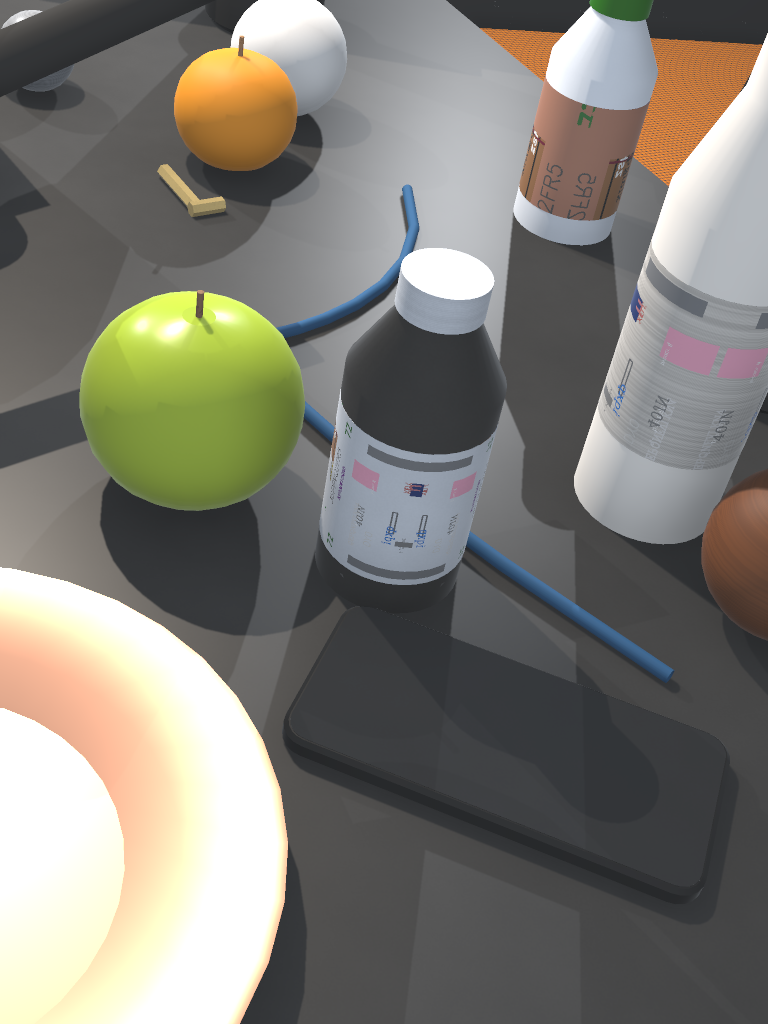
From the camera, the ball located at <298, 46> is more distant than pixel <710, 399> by 23.2cm.
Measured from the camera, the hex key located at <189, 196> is 66.1cm away.
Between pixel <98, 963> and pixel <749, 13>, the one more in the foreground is pixel <98, 963>.
